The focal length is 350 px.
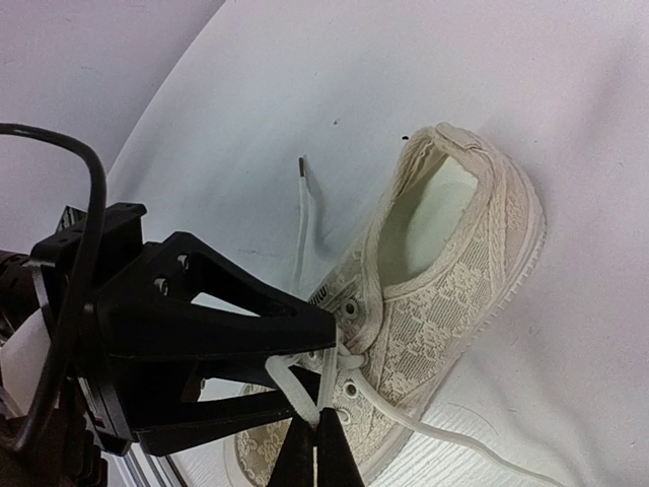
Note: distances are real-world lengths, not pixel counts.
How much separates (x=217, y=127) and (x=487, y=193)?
29.6cm

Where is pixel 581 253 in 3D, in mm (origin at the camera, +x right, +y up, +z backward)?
(142, -5, -150)

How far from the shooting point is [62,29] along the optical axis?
0.32 metres

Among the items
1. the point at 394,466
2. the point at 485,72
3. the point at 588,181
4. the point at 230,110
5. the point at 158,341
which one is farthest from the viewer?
the point at 230,110

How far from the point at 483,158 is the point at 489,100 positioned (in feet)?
0.38

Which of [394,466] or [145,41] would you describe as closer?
[394,466]

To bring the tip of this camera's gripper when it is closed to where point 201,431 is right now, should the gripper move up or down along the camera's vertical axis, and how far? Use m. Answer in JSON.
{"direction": "down", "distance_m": 0.022}

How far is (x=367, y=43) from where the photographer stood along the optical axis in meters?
0.26

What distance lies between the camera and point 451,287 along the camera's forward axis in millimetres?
125

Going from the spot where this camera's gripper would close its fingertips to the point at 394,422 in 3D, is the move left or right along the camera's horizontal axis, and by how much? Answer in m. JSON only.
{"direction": "right", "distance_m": 0.032}

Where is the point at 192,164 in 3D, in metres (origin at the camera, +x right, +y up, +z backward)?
(-0.132, 0.083, -0.348)

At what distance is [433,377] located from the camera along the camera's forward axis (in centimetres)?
13.5

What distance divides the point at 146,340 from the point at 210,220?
220mm

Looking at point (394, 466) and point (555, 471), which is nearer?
point (555, 471)

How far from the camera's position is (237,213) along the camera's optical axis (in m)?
0.29

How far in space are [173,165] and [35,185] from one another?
29.2 cm

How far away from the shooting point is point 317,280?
0.767 feet

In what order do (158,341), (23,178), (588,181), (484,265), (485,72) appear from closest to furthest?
(158,341) < (484,265) < (588,181) < (485,72) < (23,178)

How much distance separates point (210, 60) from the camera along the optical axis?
1.279 feet

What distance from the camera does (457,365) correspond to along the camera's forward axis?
17.4cm

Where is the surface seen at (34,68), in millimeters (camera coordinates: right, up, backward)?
(-388, 241, -329)

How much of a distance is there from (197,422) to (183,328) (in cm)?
4.3

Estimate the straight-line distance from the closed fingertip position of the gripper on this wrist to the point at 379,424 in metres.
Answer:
0.06

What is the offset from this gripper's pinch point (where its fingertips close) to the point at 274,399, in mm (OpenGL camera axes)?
(-19, -10, -35)

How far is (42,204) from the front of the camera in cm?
45.3

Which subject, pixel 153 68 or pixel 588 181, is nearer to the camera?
pixel 588 181

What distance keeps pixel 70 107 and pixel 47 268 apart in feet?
1.52
